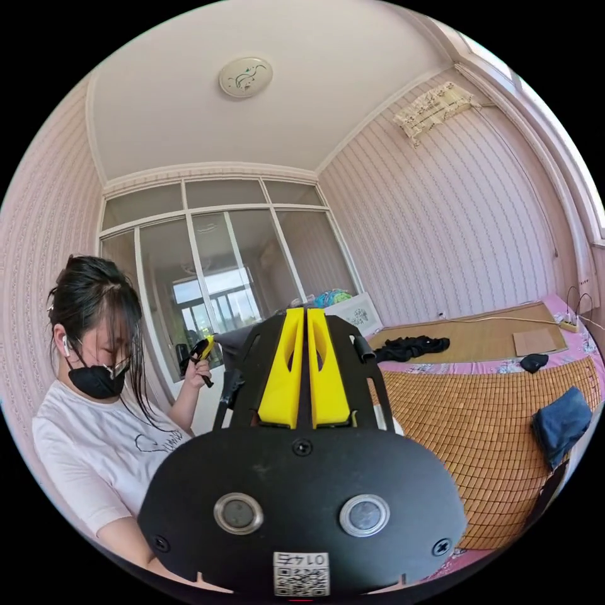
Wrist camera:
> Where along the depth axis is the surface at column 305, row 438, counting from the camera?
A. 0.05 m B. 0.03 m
A
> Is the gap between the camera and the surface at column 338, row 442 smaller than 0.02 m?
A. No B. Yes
A
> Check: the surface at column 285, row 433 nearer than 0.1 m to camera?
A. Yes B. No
A
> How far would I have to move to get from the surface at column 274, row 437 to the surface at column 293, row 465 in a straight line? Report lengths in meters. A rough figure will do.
0.01 m
